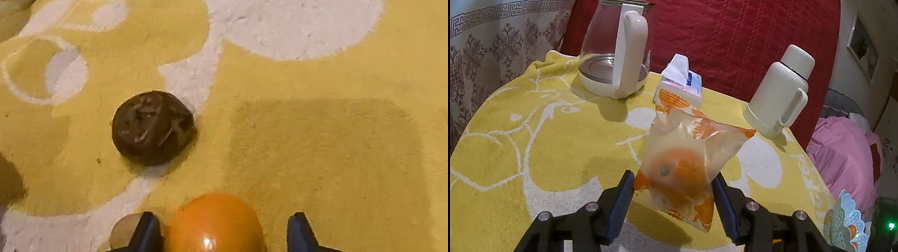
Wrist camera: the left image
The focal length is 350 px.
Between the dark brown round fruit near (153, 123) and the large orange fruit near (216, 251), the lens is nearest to the large orange fruit.
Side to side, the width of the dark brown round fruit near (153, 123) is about 4.0 centimeters.
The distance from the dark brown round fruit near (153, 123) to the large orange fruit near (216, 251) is 7.7 centimeters.
